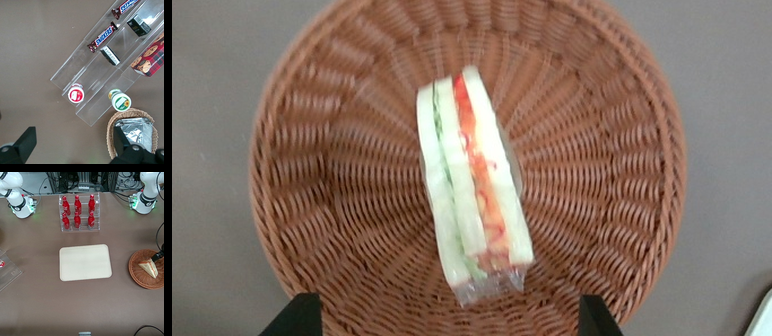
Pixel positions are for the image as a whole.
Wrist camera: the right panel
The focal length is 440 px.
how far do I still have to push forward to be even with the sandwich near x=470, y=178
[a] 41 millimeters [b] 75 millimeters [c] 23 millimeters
b
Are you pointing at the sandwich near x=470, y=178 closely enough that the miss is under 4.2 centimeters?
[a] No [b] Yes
b
